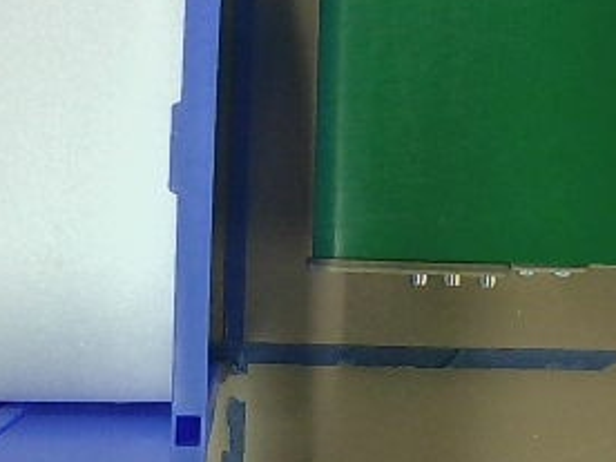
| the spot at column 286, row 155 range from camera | 484 mm |
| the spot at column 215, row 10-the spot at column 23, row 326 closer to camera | the spot at column 215, row 10 |
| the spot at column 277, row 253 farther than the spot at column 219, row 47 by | 127 mm |
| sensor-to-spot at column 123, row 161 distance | 450 mm |
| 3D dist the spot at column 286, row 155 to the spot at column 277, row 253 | 46 mm |
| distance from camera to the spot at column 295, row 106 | 485 mm |
